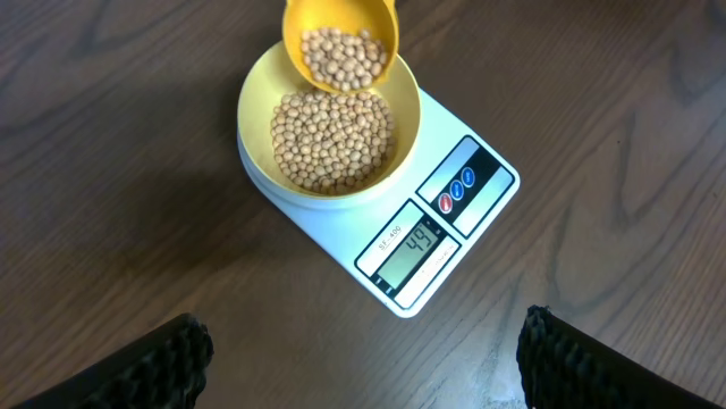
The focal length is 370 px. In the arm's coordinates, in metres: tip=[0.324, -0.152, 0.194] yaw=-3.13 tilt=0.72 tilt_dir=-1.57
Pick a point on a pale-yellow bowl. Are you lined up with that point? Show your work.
Pale-yellow bowl: pixel (255, 125)
Spot straight below the gripper: (361, 315)
Offset right in the image ~ -0.075 m
Offset up in the image ~ 0.127 m
Image right, in the arm's axes = (cos(yaw), sin(yaw)) = (cos(-3.13), sin(-3.13)) = (-1.000, -0.012)
Image up, in the arm's axes = (-sin(yaw), cos(yaw)) = (0.012, -1.000)
Move = offset right * image right + offset up * image up = -0.075 * (-1.000, -0.012) + 0.127 * (0.012, -1.000) = (0.077, -0.126) m
New position = tip + move = (0.324, -0.152) + (0.077, -0.126) = (0.401, -0.278) m
Length of the move = sqrt(0.077**2 + (-0.126)**2) = 0.148 m
Lined up (within 0.02 m)? 0.148 >= 0.02, so no
